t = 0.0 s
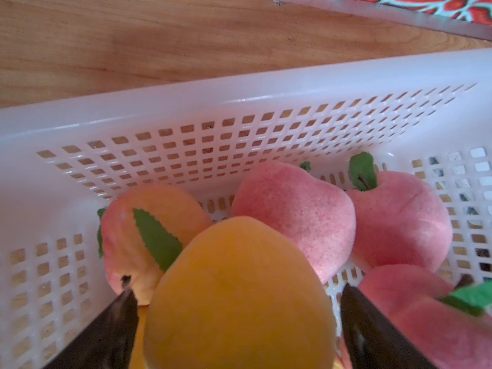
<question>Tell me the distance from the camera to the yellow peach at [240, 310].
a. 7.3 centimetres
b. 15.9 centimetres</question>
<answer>a</answer>
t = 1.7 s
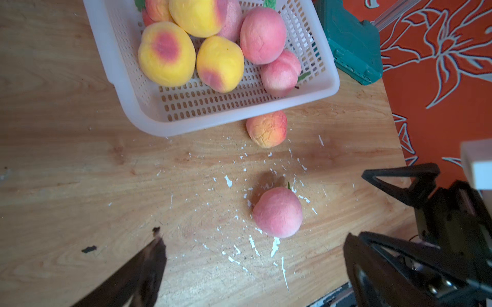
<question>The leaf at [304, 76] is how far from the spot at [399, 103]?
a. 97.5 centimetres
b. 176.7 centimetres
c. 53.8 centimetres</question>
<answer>c</answer>
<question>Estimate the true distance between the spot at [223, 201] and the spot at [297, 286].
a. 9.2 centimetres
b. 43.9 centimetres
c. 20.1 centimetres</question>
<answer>c</answer>
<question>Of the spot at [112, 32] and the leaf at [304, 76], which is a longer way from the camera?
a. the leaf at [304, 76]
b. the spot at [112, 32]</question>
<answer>a</answer>
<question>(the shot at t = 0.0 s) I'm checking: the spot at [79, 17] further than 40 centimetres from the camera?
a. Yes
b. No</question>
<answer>b</answer>
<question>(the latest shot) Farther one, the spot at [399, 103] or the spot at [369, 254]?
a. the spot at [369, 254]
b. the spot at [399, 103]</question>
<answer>b</answer>
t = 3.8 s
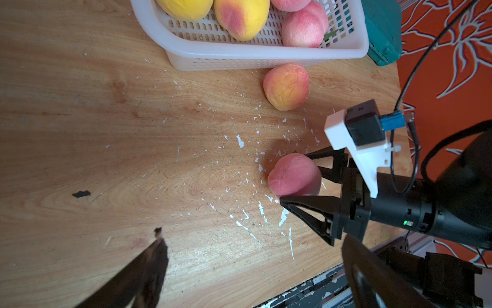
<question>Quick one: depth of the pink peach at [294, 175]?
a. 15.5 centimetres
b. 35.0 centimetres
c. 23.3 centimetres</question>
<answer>c</answer>
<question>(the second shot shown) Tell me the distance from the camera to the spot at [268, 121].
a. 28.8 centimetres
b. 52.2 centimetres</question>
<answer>a</answer>
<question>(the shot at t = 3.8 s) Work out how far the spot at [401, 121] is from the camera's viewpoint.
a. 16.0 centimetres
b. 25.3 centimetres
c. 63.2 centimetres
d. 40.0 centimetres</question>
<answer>a</answer>
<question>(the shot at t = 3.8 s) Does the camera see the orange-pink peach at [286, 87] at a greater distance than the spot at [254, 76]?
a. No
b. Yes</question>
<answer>a</answer>
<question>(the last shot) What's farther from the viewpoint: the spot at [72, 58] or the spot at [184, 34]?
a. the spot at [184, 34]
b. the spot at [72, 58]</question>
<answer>a</answer>
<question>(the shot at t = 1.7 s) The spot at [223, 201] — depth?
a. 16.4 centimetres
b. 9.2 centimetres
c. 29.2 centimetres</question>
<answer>c</answer>
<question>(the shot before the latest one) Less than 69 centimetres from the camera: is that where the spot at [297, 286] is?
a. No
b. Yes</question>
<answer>b</answer>
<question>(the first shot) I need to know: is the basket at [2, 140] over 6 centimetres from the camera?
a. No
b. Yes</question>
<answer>b</answer>
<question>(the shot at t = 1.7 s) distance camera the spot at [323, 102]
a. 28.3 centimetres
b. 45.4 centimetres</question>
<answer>b</answer>
